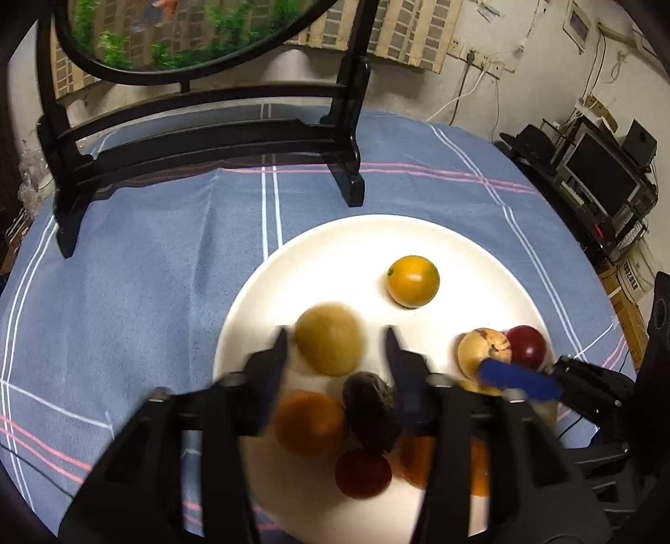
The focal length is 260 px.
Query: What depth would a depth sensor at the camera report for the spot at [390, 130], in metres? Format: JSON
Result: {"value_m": 0.376}
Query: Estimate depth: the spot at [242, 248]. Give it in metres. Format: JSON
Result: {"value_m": 0.204}
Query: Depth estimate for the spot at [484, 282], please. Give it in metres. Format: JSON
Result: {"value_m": 0.205}
